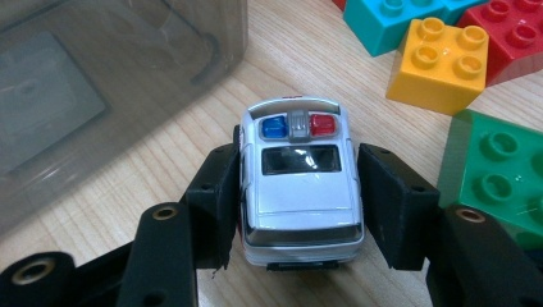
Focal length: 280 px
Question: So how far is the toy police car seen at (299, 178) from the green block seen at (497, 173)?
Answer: It comes to 0.064 meters.

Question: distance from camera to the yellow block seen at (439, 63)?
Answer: Roughly 0.111 meters from the viewpoint.

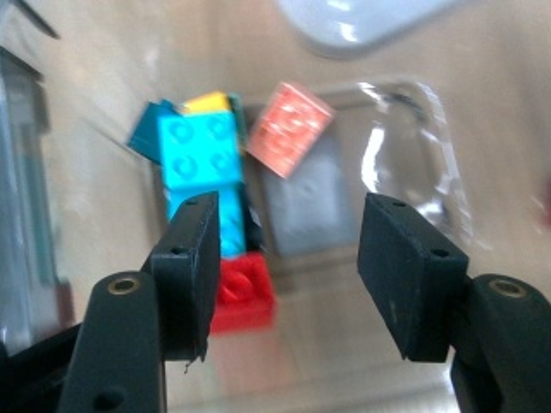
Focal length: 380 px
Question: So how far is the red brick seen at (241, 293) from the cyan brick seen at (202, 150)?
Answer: It comes to 0.071 meters.

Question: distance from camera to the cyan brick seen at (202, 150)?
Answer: Roughly 0.183 meters from the viewpoint.

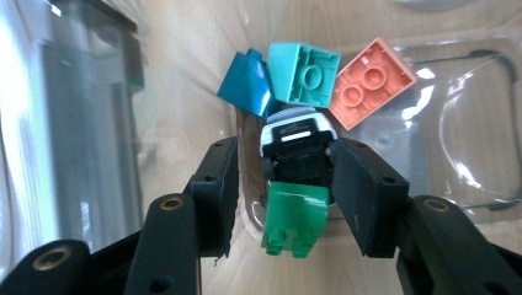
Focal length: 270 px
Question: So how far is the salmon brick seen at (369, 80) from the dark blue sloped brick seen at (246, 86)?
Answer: It comes to 0.074 meters.

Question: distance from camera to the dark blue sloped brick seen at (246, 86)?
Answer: Roughly 0.152 meters from the viewpoint.

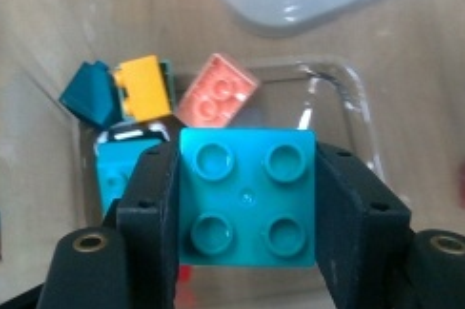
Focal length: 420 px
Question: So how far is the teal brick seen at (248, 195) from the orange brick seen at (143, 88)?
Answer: It comes to 0.129 meters.

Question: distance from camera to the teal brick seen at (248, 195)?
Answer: Roughly 0.105 meters from the viewpoint.

